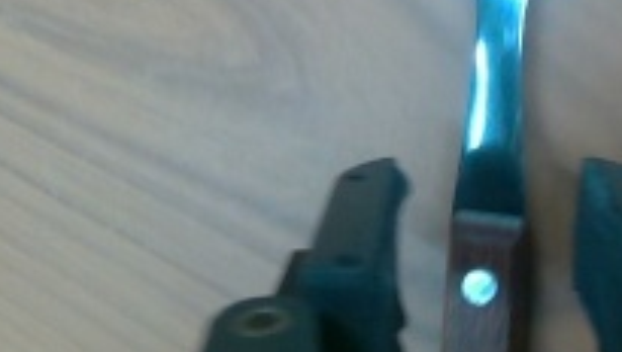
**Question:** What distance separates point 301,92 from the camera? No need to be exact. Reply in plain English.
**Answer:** The distance from the camera to point 301,92 comes out to 128 millimeters.

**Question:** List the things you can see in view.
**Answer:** A utensil with a shiny metal shaft and a dark brown riveted handle, and two dark gripper fingers, are in view above a wood-grain surface.

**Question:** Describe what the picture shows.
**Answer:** A dark gripper is open around a metal utensil with a brown riveted handle, which lies on a pale wood-grain surface.

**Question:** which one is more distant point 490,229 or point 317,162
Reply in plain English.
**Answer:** For point 490,229 versus point 317,162, the deeper object is point 317,162.

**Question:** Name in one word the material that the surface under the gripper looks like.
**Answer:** Wood

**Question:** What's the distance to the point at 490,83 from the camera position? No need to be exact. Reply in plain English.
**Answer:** In camera coordinates, the point at 490,83 has a depth of 109 millimeters.

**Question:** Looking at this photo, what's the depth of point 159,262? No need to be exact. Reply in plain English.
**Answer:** Point 159,262 has a depth from the camera of 147 millimeters.

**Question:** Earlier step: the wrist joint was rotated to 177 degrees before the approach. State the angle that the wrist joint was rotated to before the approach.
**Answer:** The wrist joint was rotated to 177 degrees.

